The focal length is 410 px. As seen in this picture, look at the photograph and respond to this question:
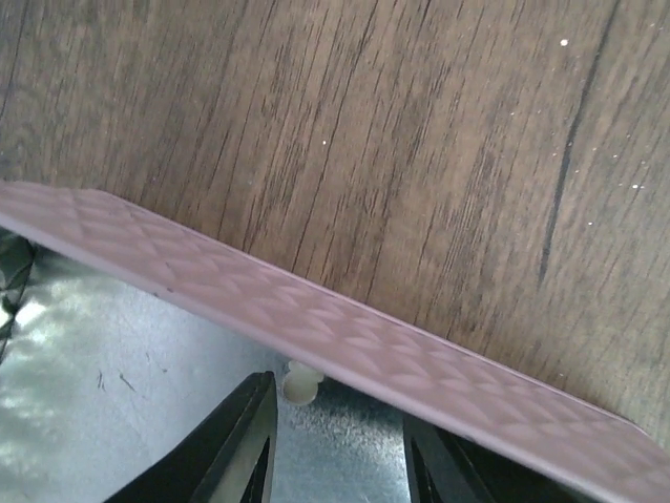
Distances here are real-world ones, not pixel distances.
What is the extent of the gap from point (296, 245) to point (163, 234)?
0.106 feet

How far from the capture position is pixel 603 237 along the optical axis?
96mm

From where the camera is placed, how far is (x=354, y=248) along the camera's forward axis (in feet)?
0.34

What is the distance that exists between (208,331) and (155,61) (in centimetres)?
7.4

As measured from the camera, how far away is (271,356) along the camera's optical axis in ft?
0.35

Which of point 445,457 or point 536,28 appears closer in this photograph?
point 445,457

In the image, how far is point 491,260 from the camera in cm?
10.0

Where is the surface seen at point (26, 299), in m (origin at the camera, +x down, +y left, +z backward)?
(0.014, 0.089, -0.117)

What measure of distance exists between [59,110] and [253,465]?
4.28 inches

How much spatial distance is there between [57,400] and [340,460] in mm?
83

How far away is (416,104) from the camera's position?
0.10m

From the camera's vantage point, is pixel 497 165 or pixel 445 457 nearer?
pixel 445 457

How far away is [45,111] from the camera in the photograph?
0.12 m

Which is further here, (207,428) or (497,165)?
(497,165)

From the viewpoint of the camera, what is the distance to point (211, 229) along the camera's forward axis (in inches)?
4.30

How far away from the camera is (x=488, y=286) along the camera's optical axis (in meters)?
0.10

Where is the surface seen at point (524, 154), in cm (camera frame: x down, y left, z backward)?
(-2.3, -4.6, -9.8)

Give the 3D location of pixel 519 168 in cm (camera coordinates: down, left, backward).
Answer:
(-2.0, -4.4, -9.8)

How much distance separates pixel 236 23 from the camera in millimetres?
106
